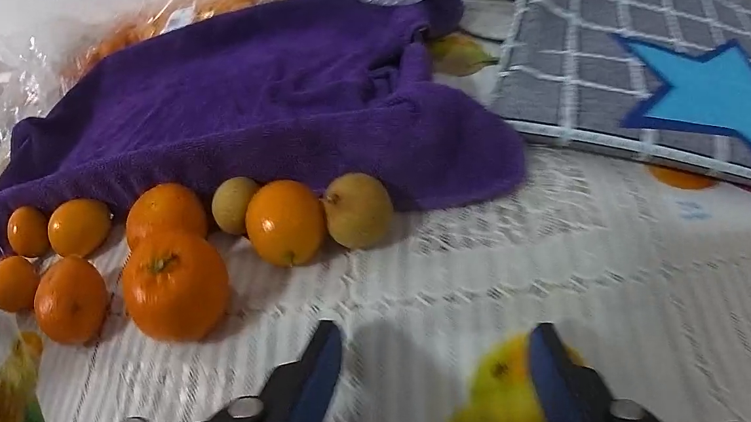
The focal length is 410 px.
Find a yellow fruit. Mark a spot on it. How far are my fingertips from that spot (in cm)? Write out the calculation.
Where the fingertips would meet: at (436, 338), depth ≈ 12.9 cm
Yellow fruit: at (358, 208), depth ≈ 14.3 cm
Forward = object depth − fingertip depth = 14.3 − 12.9 = 1.4 cm
Right of the fingertips ≈ -2.8 cm
Down from the fingertips ≈ -4.3 cm
Distance = √(forward² + right² + down²) = √(1.4² + (-2.8)² + (-4.3)²) = 5.3 cm
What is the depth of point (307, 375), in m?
0.09
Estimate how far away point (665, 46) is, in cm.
21.9
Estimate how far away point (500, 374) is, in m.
0.12
